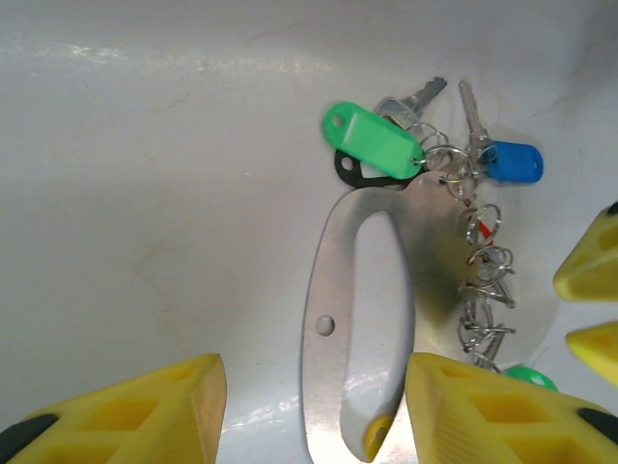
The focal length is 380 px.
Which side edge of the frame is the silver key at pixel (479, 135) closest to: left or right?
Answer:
right
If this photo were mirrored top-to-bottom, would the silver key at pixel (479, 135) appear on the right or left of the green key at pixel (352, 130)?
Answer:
right
